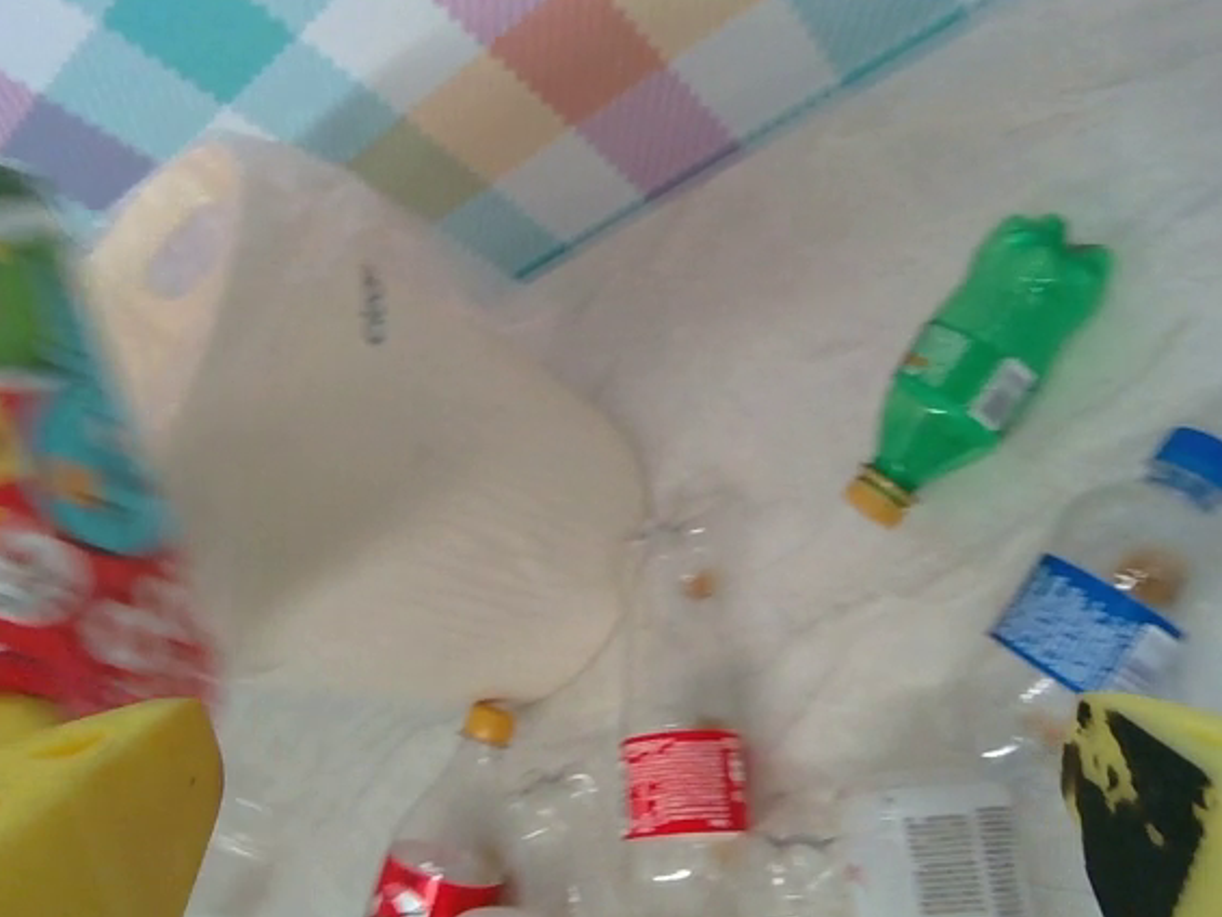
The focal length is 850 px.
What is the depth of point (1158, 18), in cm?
45.0
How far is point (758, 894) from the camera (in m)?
0.409
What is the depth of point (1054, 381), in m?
0.413
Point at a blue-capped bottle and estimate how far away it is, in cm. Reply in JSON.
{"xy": [1088, 623], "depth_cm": 31.2}
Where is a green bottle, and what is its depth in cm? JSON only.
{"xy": [976, 362], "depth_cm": 38.1}
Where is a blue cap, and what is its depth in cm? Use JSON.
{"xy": [1192, 450], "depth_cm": 32.5}
